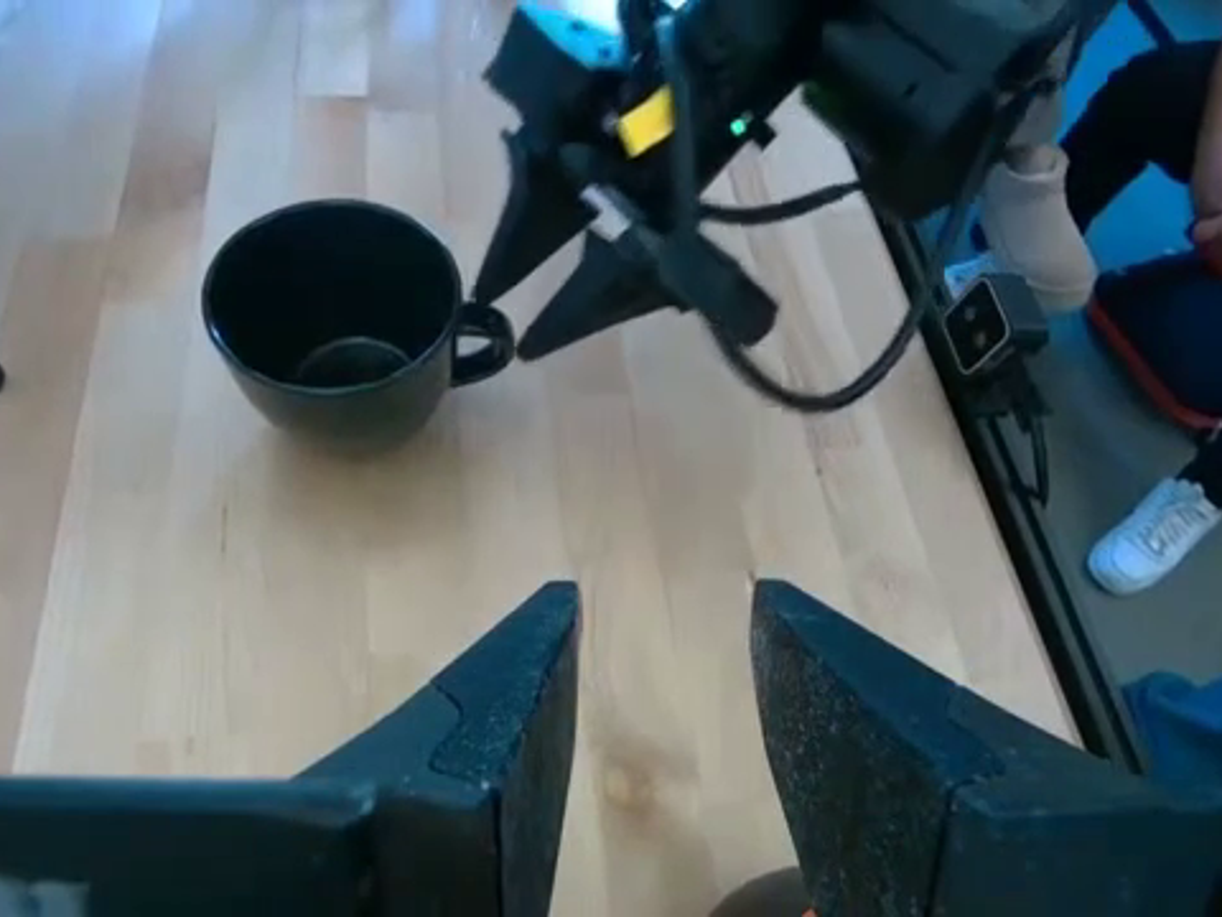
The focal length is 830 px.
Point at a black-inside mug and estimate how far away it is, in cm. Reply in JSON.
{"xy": [342, 317], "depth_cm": 42.5}
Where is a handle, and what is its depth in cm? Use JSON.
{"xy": [484, 322], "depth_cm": 39.7}
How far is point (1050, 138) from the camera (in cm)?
117.6
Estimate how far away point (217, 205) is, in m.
0.492
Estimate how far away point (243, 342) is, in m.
0.378
